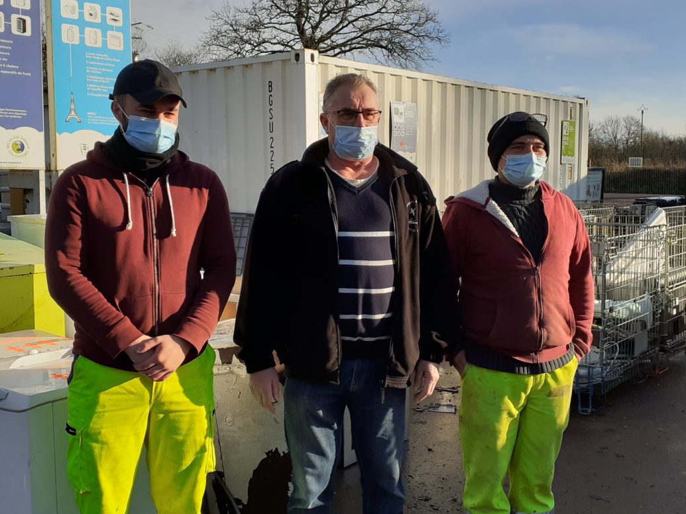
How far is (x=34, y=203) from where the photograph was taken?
5.52m

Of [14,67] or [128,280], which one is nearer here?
[128,280]

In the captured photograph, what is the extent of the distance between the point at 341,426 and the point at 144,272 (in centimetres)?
92

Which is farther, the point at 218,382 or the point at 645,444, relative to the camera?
the point at 645,444

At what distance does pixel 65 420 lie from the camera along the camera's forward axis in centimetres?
227

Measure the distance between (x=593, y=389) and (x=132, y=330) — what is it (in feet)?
13.3

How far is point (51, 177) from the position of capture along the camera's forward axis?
5647mm

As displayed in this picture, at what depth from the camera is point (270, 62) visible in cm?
614

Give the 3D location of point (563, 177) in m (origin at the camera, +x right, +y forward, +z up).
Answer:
(3.48, 10.10, 1.25)

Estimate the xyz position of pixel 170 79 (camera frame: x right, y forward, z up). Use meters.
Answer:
(-0.60, 2.26, 0.62)

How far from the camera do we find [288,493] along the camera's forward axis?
313 cm

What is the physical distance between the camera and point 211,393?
7.61 ft

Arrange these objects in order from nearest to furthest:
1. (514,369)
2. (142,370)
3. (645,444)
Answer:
(142,370)
(514,369)
(645,444)

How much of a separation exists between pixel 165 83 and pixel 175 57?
134 feet

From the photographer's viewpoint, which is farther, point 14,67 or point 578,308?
point 14,67

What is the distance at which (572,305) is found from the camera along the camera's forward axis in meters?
2.81

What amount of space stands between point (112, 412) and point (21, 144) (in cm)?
371

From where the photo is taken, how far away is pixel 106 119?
5.57 m

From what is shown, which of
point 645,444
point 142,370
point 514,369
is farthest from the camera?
point 645,444

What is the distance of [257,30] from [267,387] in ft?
95.6

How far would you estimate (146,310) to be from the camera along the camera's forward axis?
2.16m

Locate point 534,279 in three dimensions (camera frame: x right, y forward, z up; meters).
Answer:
(0.77, 2.58, -0.09)

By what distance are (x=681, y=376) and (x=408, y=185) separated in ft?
15.1
